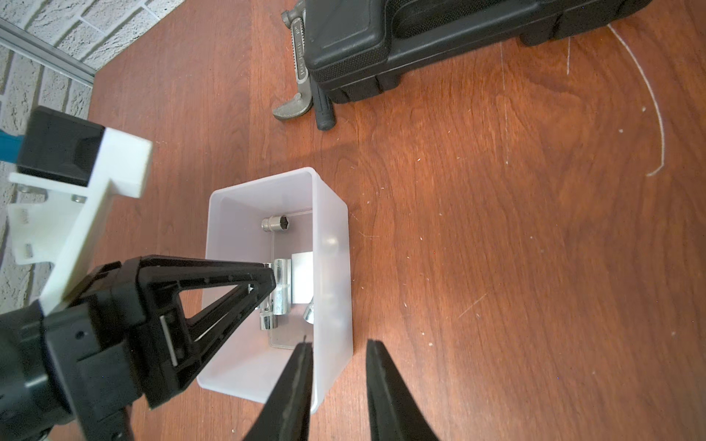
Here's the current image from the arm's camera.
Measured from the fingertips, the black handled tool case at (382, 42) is 19.5 cm away.
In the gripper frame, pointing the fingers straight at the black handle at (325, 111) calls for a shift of 1.9 cm left and 6.5 cm up.
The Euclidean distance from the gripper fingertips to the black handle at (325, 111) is 22.1 cm.
